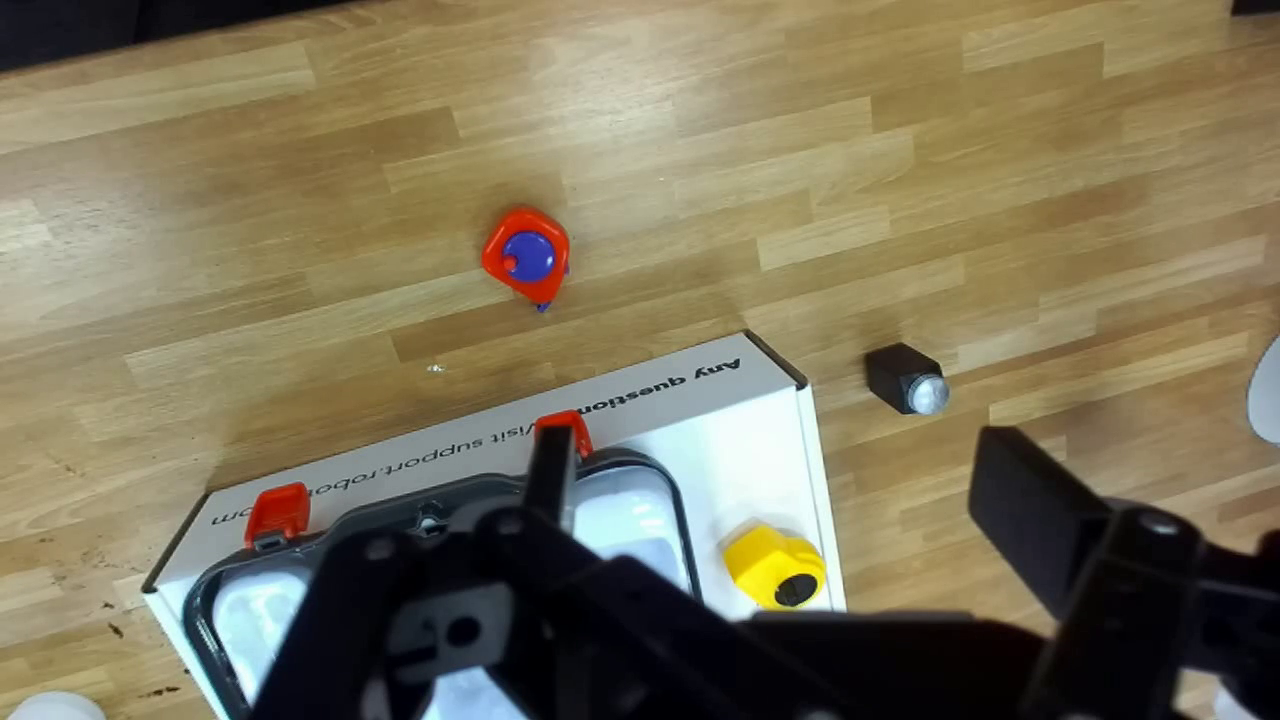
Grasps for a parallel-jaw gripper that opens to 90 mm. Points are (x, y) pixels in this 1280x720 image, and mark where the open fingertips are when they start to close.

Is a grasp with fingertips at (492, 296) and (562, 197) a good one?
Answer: Yes

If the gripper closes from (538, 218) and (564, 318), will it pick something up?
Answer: No

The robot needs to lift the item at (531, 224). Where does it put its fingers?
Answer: [[469, 269], [581, 238]]

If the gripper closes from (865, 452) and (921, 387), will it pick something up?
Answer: No

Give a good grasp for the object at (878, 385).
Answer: [[881, 415], [937, 347]]

